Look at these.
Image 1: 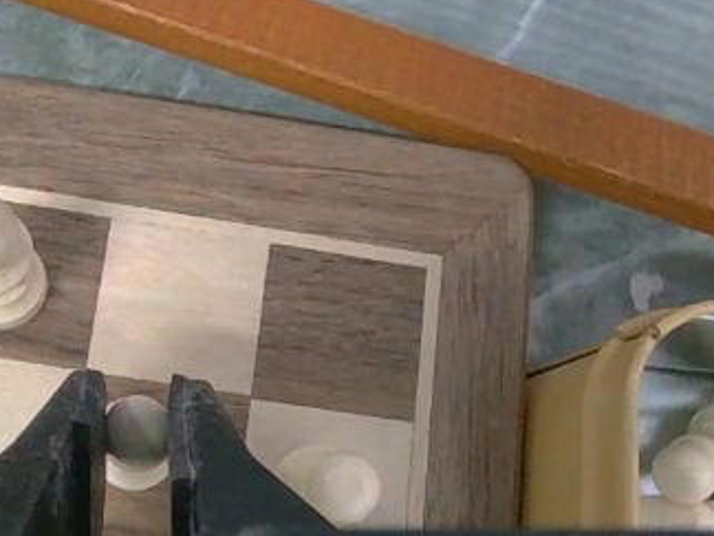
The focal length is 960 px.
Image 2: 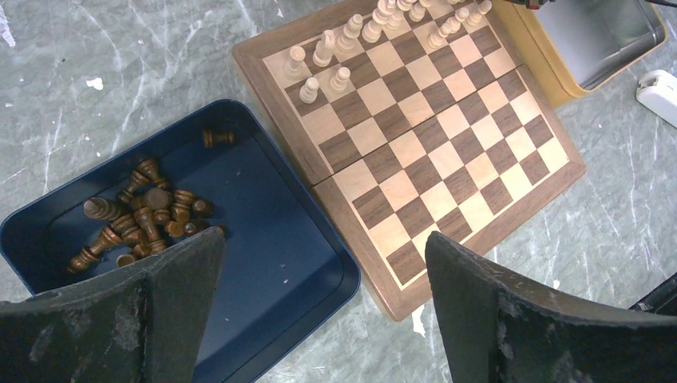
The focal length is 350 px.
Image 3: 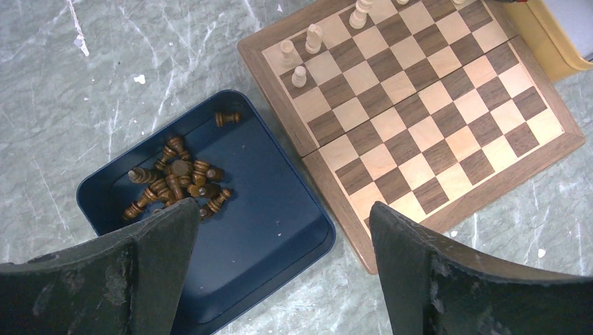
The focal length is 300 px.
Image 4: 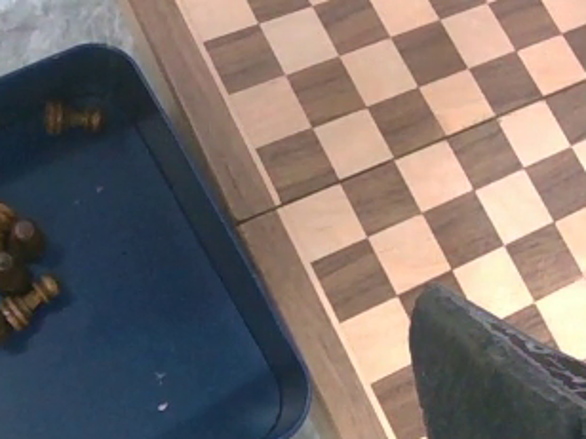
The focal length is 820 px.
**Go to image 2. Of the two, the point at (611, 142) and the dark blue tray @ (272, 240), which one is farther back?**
The point at (611, 142)

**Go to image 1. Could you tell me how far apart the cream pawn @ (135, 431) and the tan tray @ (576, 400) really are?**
78 millimetres

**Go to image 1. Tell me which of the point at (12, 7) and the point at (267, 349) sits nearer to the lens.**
The point at (267, 349)

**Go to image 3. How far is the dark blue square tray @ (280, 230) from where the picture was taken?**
334 millimetres

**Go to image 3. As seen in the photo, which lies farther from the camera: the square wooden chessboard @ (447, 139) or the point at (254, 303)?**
The square wooden chessboard @ (447, 139)

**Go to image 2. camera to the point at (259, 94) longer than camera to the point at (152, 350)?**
Yes

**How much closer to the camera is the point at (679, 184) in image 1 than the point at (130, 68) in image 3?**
132 millimetres

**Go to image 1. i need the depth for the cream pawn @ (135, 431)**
142 millimetres

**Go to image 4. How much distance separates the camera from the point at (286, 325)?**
364 millimetres

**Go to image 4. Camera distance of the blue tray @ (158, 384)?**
365 millimetres

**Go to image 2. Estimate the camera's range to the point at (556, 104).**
392 millimetres

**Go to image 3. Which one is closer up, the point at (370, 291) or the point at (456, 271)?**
The point at (456, 271)

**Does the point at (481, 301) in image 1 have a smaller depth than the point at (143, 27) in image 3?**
Yes

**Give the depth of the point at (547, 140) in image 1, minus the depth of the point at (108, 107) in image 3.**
-132 millimetres

